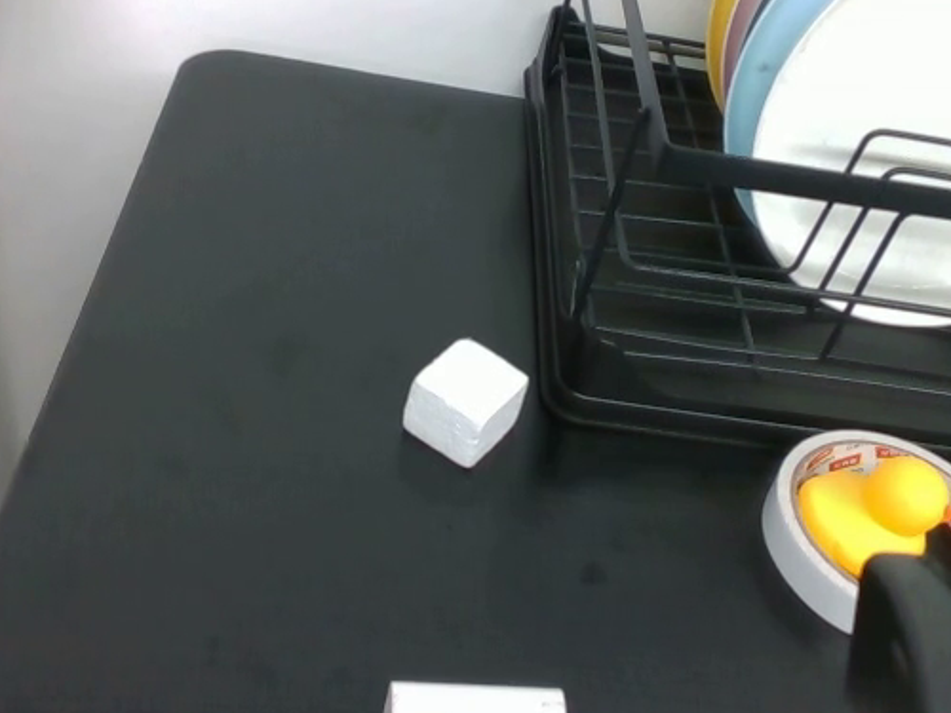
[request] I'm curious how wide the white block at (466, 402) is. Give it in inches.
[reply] It measures about 1.7 in.
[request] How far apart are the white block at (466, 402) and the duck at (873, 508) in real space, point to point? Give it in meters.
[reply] 0.162 m or so.
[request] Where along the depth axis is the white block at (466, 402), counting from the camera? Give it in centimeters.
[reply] It's roughly 44.7 cm from the lens.
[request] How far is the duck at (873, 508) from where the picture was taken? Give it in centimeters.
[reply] 44.4 cm, roughly.
